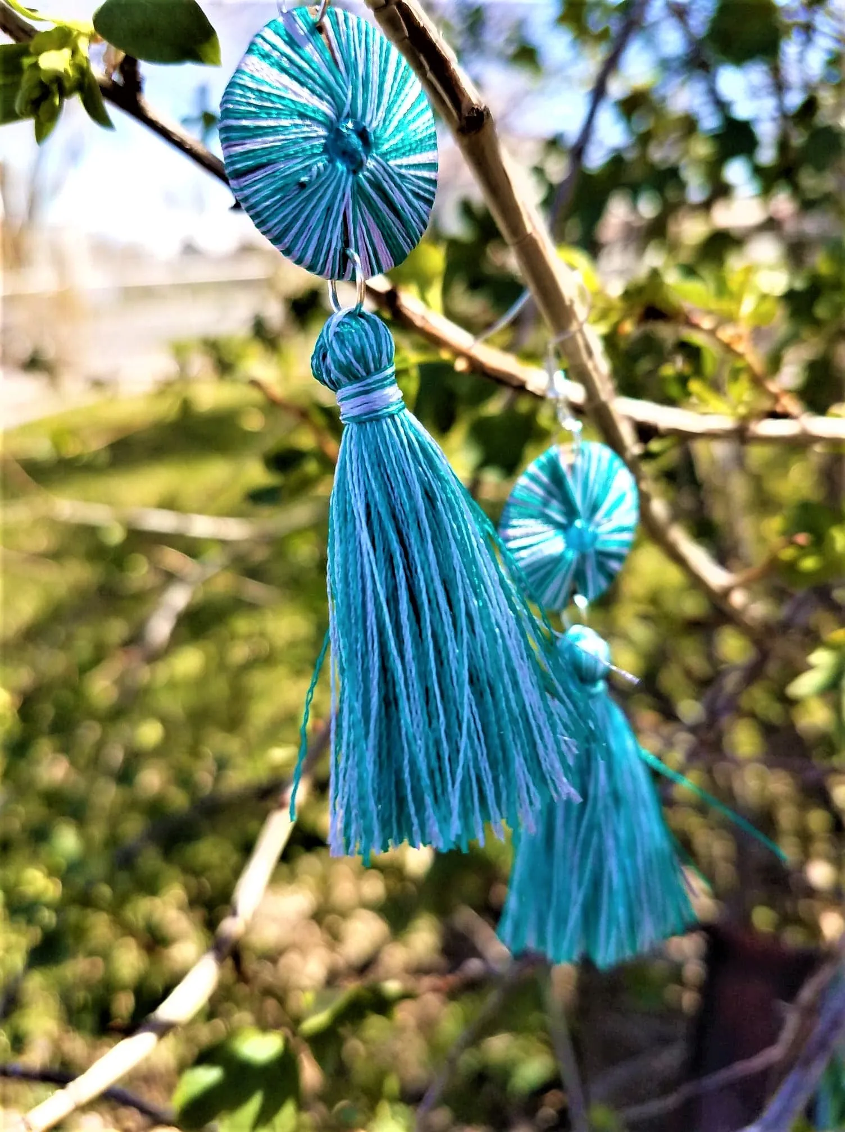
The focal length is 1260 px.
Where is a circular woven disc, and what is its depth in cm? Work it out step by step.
Pixel: (331, 144)
Opposite edges: (290, 13), (369, 277)
Size in pixels = √((369 − 290)² + (277 − 13)²) = 276 px
Real size ≈ 3.1 cm
Depth = focal length × real size ÷ size in pixels = 1260 × 3.1 ÷ 276 = 14.2 cm
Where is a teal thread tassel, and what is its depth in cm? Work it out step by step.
Pixel: (425, 633)
Opposite edges: (353, 311), (466, 845)
Size in pixels = √((466 − 353)² + (845 − 311)²) = 546 px
Real size ≈ 6.9 cm
Depth = focal length × real size ÷ size in pixels = 1260 × 6.9 ÷ 546 = 15.9 cm
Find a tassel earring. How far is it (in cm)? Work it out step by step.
Pixel: (621, 813)
Opposite edges: (557, 374), (607, 962)
Size in pixels = √((607 − 557)² + (962 − 374)²) = 590 px
Real size ≈ 8.9 cm
Depth = focal length × real size ÷ size in pixels = 1260 × 8.9 ÷ 590 = 19.0 cm
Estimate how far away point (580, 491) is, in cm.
18.3
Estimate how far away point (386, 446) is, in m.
0.156
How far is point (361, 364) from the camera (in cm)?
15.0
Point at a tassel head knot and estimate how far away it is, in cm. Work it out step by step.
Pixel: (358, 366)
Opposite edges: (340, 311), (375, 419)
Size in pixels = √((375 − 340)² + (419 − 311)²) = 114 px
Real size ≈ 1.4 cm
Depth = focal length × real size ÷ size in pixels = 1260 × 1.4 ÷ 114 = 15.5 cm
